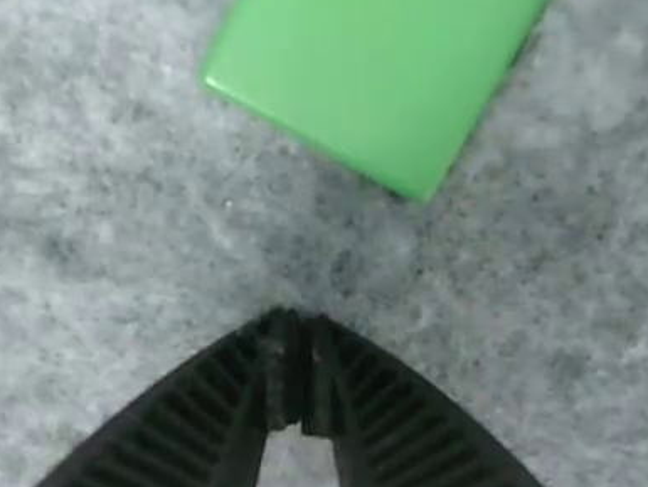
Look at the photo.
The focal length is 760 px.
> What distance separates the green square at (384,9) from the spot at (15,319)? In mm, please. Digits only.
71
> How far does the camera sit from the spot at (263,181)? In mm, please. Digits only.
110
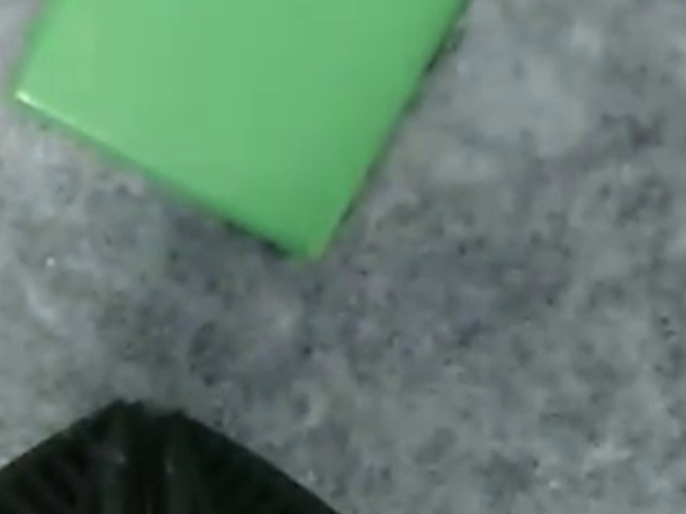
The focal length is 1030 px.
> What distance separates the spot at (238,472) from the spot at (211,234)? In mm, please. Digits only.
25
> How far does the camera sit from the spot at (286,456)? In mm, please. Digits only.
118
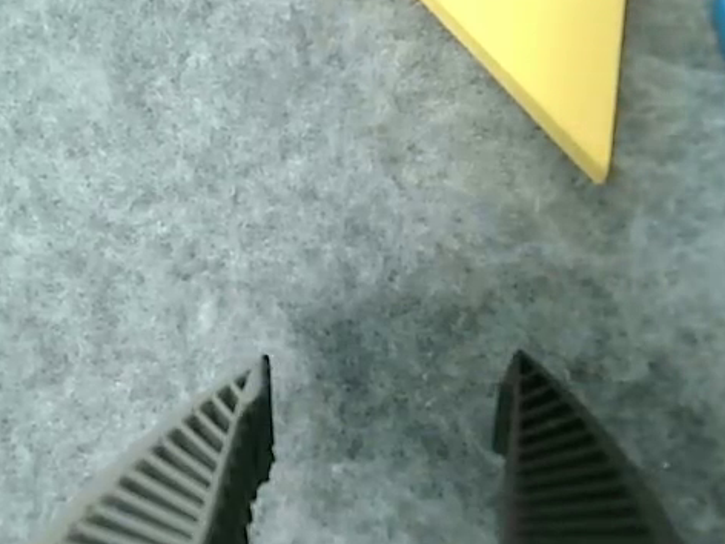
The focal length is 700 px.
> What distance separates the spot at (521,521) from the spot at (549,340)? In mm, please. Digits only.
45
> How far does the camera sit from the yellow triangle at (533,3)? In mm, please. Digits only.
135
